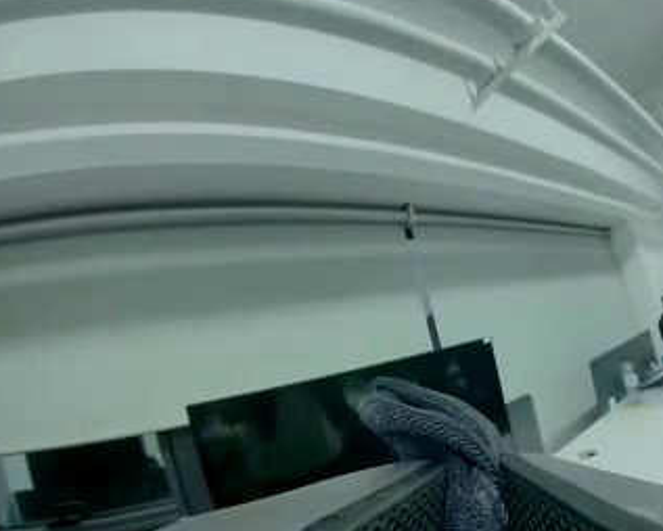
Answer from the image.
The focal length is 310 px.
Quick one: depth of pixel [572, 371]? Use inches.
The camera is 47.4 inches from pixel [572, 371].

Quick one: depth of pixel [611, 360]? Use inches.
The camera is 36.9 inches from pixel [611, 360].

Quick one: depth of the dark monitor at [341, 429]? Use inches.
The camera is 20.5 inches from the dark monitor at [341, 429].

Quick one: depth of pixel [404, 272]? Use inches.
The camera is 46.4 inches from pixel [404, 272].

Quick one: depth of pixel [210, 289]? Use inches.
The camera is 39.1 inches from pixel [210, 289].

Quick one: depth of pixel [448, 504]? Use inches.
The camera is 3.0 inches from pixel [448, 504].

